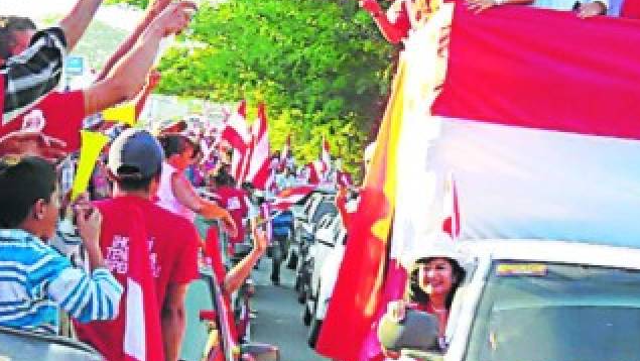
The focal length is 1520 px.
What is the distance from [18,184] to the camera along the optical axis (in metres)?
4.45

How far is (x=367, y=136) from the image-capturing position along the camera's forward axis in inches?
1400

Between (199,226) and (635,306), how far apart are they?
7643mm

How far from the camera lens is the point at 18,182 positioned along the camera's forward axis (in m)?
4.44

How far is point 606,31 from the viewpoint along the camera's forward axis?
328 inches

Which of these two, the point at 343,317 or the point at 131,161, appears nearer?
the point at 131,161

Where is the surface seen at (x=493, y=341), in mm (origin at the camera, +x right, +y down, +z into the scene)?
(714, 663, 6304)

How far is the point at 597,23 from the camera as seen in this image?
8337 mm

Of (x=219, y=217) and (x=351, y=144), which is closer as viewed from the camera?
(x=219, y=217)

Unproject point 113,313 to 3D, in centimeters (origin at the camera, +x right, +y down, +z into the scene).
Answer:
(-63, 40, 457)

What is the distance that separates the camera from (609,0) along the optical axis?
942 centimetres

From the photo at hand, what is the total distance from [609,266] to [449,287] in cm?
88

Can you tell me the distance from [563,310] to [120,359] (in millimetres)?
1934

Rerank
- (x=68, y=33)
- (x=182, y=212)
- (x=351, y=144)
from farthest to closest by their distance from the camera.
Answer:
(x=351, y=144)
(x=182, y=212)
(x=68, y=33)

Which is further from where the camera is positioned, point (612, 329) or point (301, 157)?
point (301, 157)

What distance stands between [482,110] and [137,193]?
274 centimetres

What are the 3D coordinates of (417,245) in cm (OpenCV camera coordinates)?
(50, 33, 782)

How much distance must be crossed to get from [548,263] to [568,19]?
2133 mm

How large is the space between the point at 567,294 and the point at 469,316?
1.39 feet

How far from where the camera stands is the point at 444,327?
7.05 meters

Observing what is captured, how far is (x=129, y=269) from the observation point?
18.5 feet

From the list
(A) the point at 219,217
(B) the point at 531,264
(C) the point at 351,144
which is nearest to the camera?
(B) the point at 531,264

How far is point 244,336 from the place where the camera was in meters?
18.0
